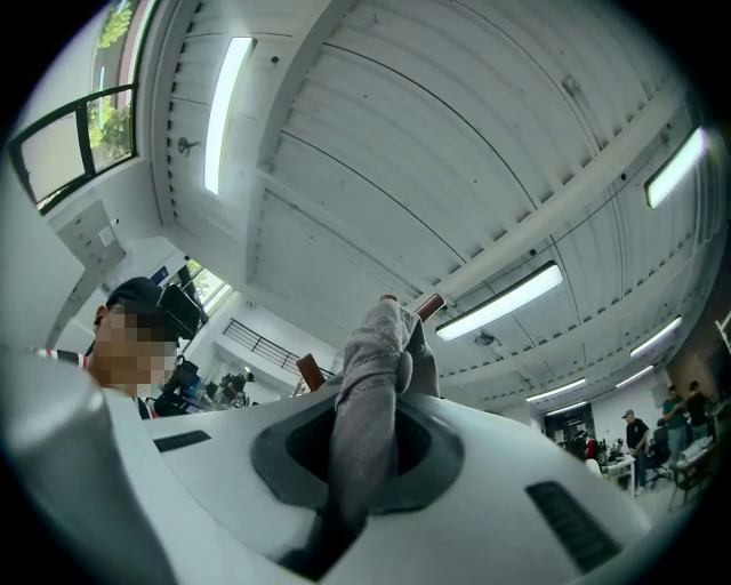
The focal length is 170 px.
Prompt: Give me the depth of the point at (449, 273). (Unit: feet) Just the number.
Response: 4.8

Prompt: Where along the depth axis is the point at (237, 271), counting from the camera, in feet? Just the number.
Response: 7.1

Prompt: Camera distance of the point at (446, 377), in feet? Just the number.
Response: 9.3

